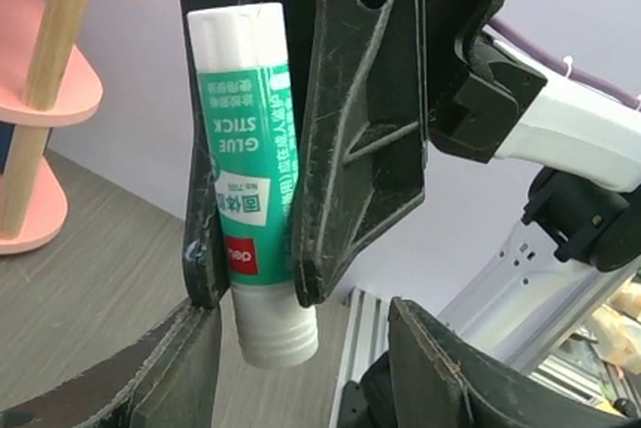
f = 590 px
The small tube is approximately 1.8 centimetres in width.
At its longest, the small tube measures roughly 8.0 centimetres.
